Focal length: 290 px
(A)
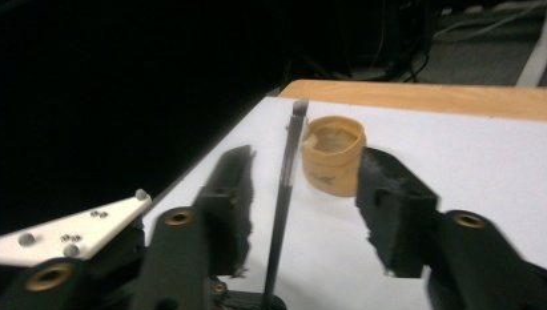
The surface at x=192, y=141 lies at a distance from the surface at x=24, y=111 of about 62cm.
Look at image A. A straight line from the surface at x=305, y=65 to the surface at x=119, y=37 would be 88cm long.
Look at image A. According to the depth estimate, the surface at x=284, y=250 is 33cm from the camera.
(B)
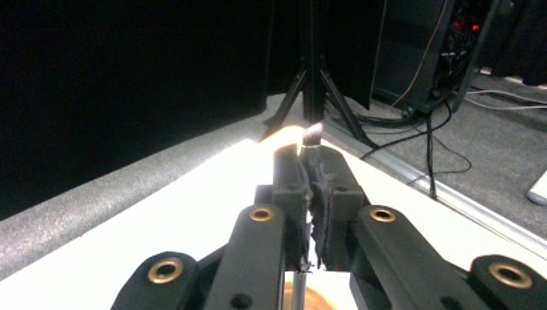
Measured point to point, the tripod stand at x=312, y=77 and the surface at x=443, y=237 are 110cm apart.
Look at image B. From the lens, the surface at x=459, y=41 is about 132cm away.
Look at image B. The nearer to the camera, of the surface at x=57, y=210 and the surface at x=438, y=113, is the surface at x=57, y=210.
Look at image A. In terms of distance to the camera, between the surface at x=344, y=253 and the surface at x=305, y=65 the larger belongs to the surface at x=305, y=65.
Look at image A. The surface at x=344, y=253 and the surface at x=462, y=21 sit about 201cm from each other.
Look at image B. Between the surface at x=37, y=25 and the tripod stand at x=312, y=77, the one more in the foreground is the surface at x=37, y=25.
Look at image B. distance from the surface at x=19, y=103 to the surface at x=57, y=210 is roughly 55cm
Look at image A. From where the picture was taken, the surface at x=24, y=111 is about 90cm away.
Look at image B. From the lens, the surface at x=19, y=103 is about 87cm away.
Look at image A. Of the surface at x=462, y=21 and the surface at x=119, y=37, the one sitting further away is the surface at x=462, y=21.
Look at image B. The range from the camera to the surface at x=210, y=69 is 118cm.
